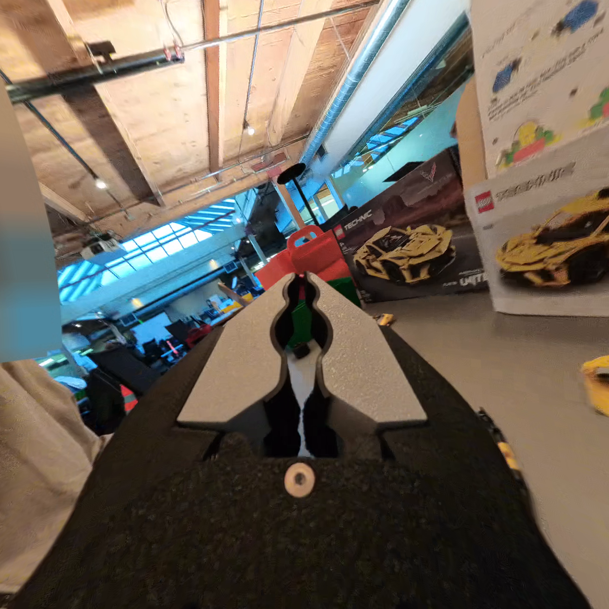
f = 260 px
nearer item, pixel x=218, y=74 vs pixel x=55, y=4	pixel x=55, y=4
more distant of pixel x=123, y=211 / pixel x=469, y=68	pixel x=123, y=211
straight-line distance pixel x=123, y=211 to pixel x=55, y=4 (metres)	3.35
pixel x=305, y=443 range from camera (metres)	0.34
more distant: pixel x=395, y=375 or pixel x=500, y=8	pixel x=500, y=8
